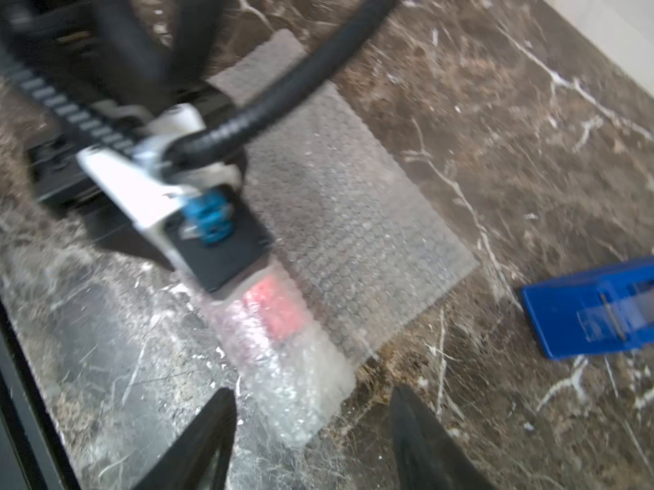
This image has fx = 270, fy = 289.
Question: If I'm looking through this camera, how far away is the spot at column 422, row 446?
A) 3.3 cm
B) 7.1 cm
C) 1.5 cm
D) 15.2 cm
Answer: B

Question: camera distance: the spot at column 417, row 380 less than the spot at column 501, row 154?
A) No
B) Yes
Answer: B

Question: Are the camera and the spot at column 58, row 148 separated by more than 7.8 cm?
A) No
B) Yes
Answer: B

